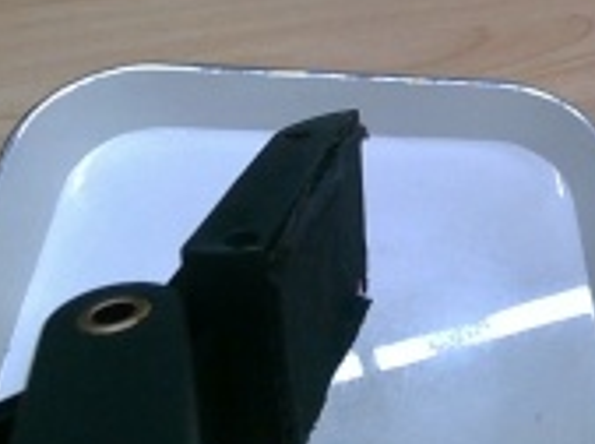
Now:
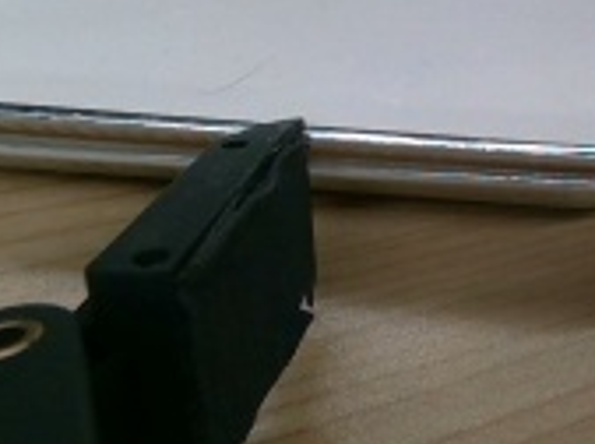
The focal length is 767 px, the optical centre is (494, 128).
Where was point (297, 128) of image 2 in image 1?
on the gripper
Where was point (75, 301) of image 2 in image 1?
on the gripper
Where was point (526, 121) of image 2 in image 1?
out of view
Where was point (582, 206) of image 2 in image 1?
out of view
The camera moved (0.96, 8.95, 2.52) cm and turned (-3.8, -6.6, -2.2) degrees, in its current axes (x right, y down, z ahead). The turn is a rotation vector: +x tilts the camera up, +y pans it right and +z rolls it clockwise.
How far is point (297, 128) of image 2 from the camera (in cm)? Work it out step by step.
Same point in image 1: it moves with the camera, so can't triangulate
Estimated depth: about 8.7 cm
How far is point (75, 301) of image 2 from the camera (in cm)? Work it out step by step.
Same point in image 1: it moves with the camera, so can't triangulate
Estimated depth: about 10.9 cm
